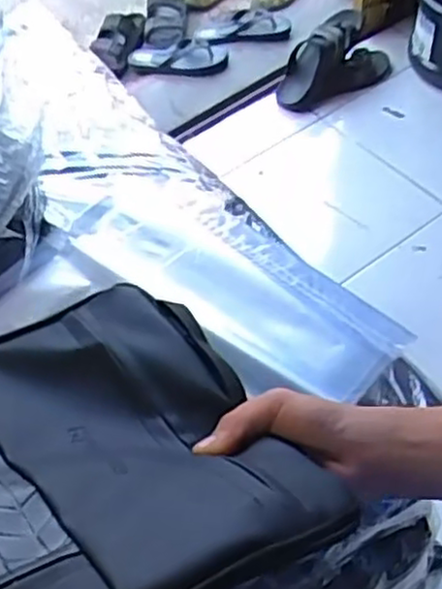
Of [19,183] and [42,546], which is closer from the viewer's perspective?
[42,546]

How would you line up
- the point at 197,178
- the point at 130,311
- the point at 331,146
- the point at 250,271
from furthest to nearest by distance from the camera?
the point at 331,146, the point at 197,178, the point at 250,271, the point at 130,311

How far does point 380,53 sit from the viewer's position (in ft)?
6.087

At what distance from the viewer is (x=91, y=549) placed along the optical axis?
32.7 centimetres

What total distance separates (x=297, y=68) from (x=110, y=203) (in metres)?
1.221

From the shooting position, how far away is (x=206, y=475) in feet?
1.261

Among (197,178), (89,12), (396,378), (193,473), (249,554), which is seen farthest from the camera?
(89,12)

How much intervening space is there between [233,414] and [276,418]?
2.6 centimetres

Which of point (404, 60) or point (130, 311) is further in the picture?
point (404, 60)

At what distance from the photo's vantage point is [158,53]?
2.001 m

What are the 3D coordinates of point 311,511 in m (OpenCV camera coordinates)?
(0.045, 0.107, 0.348)

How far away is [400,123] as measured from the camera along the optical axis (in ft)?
5.595

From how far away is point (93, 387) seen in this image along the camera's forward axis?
18.05 inches

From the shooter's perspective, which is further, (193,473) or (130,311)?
(130,311)

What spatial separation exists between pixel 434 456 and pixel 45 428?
23.6cm

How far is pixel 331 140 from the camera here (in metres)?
1.762

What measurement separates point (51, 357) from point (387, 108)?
56.92 inches

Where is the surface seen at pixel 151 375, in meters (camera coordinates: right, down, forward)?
(-0.045, 0.052, 0.464)

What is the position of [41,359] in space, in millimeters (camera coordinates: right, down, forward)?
(-119, 44, 481)

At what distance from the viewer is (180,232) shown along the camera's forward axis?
2.285 ft

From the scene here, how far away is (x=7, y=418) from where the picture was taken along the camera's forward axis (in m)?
0.445

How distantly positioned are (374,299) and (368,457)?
1026 mm

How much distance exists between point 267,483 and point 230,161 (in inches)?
57.05
